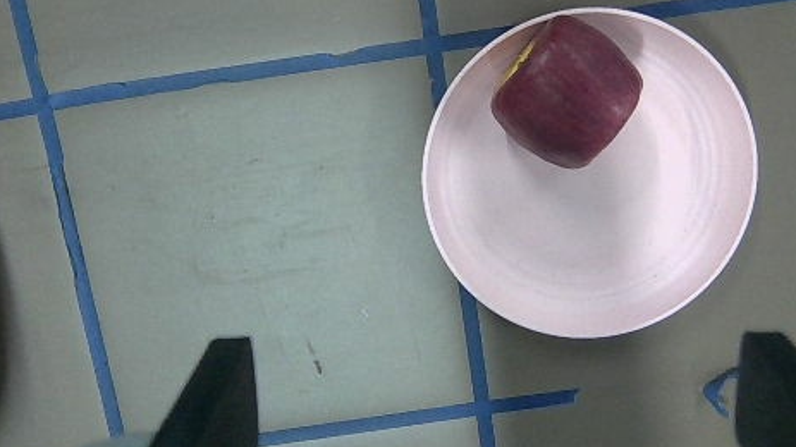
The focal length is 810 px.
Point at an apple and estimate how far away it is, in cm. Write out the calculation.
Position in the image: (564, 88)
Edges: (527, 149), (609, 39)
Size in pixels = sqrt((609 - 527)^2 + (149 - 39)^2) = 137 px
Physical size ≈ 7.2 cm
Depth = focal length * physical size / size in pixels = 810 * 7.2 / 137 = 42.6 cm
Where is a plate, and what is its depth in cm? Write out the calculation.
Position in the image: (614, 251)
Edges: (423, 172), (757, 172)
Size in pixels = 757 - 423 = 334 px
Physical size ≈ 19.5 cm
Depth = focal length * physical size / size in pixels = 810 * 19.5 / 334 = 47.3 cm
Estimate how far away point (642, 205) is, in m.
0.494
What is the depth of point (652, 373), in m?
0.519
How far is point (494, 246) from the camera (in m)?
0.493
